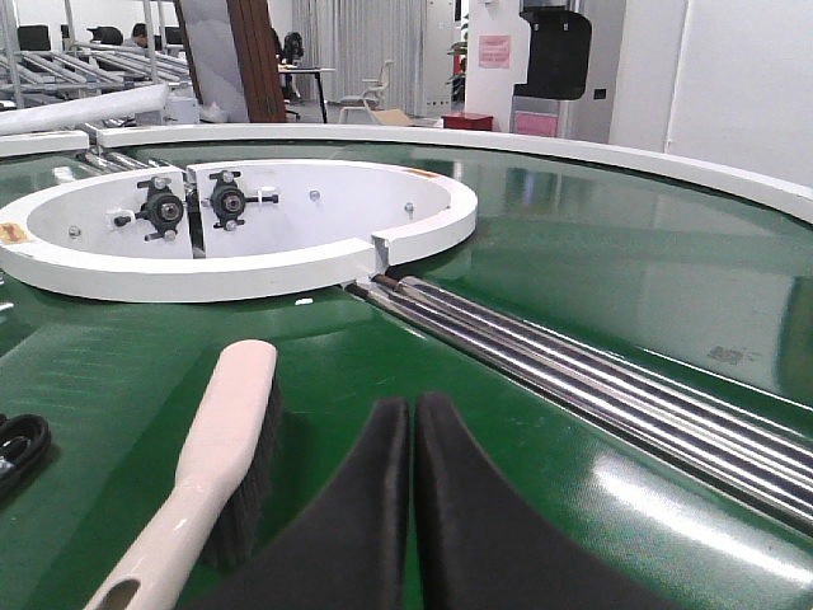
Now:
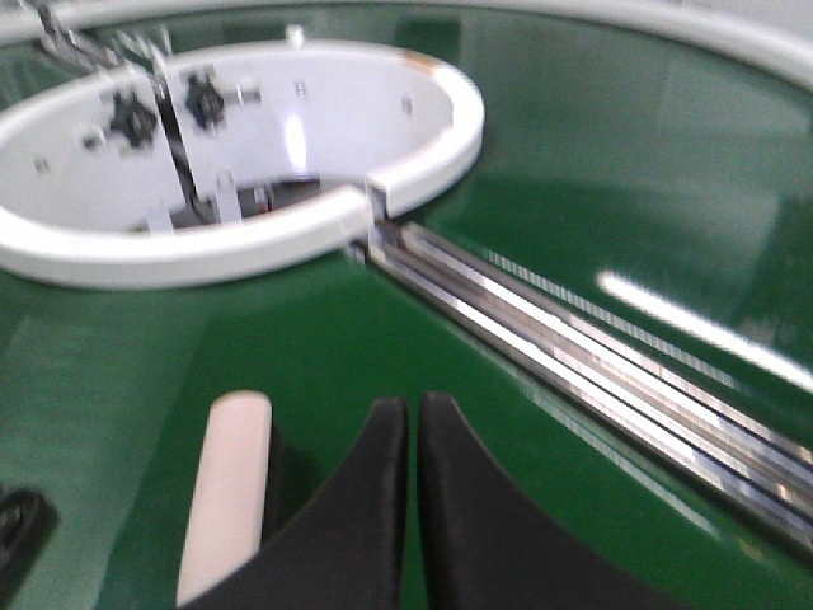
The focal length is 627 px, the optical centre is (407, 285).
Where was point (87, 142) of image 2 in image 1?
[118, 222]
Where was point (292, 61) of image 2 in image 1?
[310, 169]
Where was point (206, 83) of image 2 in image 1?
[232, 182]
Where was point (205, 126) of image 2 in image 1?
[225, 225]
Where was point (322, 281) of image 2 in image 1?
[325, 307]
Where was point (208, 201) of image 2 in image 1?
hidden
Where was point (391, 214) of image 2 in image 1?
[391, 264]
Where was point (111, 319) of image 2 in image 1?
[127, 323]
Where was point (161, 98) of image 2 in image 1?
[190, 193]
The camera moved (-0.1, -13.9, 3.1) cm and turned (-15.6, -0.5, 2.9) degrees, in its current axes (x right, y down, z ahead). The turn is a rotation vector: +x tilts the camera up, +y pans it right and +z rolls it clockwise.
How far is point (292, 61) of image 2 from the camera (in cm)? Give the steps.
Match in image 1: (310, 169)
Lens distortion: small
With the camera's turn undone = (310, 169) rotated by (15.6, 0.5, -2.9) degrees = (296, -16)
Disparity in y = -16 - 61 = -77 px
Pixels from centre = -16 - 285 = -301 px
Depth = (focal length * move down - pixels from centre * move ahead) / disparity = (627 * (-13.9) - (-301) * 3.1) / (-77) = (-8715.3 - (-933.1)) / (-77) = -7782.2 / (-77) = 101.1 cm
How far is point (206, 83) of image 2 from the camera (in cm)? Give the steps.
Match in image 1: (232, 182)
Lens distortion: small
With the camera's turn undone = (232, 182) rotated by (15.6, 0.5, -2.9) degrees = (213, 4)
Disparity in y = 4 - 83 = -79 px
Pixels from centre = 4 - 285 = -281 px
Depth = (focal length * move down - pixels from centre * move ahead) / disparity = (627 * (-13.9) - (-281) * 3.1) / (-79) = (-8715.3 - (-871.1)) / (-79) = -7844.2 / (-79) = 99.3 cm
